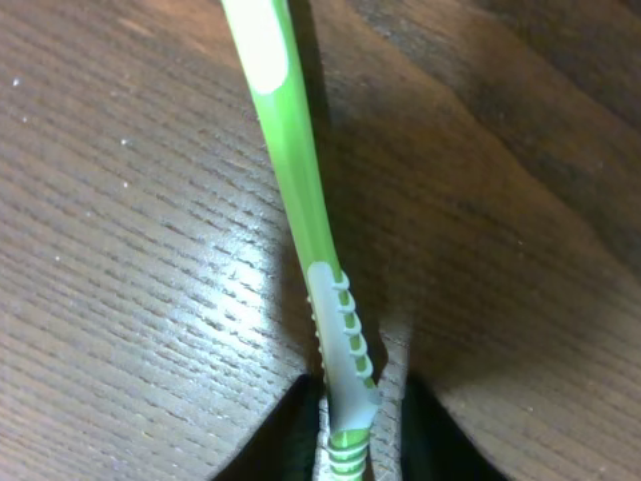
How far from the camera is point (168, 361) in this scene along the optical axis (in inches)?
4.17

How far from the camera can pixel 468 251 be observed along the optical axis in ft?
0.293

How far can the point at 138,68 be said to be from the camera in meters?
0.090

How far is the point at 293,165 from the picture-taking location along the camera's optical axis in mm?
82

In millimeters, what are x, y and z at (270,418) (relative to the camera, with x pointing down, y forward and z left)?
(31, 76, 9)

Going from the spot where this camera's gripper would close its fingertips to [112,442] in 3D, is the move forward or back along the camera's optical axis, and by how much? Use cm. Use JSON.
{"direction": "forward", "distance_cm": 2.0}

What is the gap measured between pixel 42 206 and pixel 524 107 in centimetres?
10.5

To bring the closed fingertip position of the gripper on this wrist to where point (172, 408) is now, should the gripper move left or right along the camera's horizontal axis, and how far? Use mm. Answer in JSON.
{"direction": "left", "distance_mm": 42}

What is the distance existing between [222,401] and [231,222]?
0.147ft

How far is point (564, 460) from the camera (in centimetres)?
10.0

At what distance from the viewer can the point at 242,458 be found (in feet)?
0.215

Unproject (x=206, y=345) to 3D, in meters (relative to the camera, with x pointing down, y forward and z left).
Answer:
(0.025, 0.103, 0.027)

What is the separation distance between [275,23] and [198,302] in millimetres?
61

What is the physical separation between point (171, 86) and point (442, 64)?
54 mm

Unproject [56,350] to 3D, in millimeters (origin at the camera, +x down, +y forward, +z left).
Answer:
(27, 110, 65)

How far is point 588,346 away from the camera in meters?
0.092

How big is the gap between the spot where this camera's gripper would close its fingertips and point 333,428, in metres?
0.008

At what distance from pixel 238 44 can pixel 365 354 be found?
66mm

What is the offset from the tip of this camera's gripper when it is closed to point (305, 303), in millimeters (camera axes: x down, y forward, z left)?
(-20, 2, 9)

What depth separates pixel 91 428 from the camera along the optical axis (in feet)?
0.376

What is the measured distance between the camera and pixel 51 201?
0.329ft

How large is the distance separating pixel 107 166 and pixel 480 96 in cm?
7.9
